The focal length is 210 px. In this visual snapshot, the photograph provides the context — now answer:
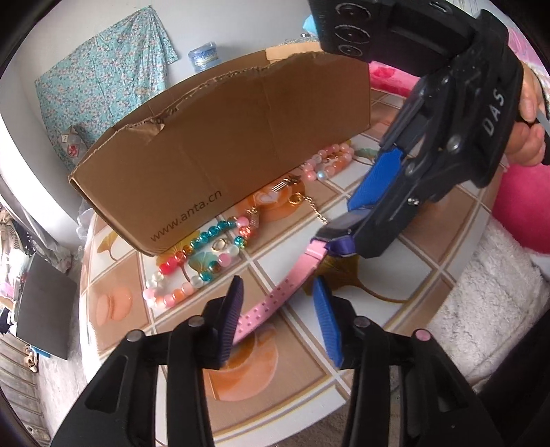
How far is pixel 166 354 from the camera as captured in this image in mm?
68

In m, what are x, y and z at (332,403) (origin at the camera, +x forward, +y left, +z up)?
(0.086, -0.032, -0.096)

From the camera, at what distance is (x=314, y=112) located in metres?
0.167

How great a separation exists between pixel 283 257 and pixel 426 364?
0.118 metres

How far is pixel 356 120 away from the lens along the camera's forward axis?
204mm

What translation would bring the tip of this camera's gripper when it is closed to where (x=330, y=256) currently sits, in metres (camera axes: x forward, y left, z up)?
(0.017, -0.040, 0.017)

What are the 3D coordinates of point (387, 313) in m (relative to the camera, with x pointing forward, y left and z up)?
(0.116, -0.072, -0.053)

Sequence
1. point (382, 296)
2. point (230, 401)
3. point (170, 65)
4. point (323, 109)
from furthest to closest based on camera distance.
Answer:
point (170, 65) > point (323, 109) > point (382, 296) > point (230, 401)

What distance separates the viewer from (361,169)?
0.627ft

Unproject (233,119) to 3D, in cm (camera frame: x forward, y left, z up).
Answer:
(13.3, 3.0, 7.9)

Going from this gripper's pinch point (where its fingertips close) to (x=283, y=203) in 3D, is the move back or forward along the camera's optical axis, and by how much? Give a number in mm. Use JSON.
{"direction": "forward", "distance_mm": 51}

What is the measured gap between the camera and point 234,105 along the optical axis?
12.6 centimetres

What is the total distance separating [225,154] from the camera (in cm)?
14.8

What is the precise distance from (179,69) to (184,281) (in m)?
2.053

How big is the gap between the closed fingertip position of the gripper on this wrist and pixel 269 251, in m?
0.035

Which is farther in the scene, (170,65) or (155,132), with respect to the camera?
(170,65)

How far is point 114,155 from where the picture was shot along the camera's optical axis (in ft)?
0.332

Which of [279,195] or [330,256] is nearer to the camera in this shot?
[330,256]

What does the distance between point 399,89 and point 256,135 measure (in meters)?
0.367

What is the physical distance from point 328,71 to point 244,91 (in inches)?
3.27

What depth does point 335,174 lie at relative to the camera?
7.64 inches

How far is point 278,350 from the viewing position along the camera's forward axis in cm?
11.3

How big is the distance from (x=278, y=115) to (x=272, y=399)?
7.79 inches

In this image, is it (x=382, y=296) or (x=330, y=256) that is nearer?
(x=382, y=296)

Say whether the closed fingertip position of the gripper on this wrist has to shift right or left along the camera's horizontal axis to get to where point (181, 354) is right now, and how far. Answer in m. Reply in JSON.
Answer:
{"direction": "left", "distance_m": 0.033}

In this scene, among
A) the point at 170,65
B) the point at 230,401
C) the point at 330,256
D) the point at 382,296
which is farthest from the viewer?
the point at 170,65

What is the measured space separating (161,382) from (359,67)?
32.1 cm
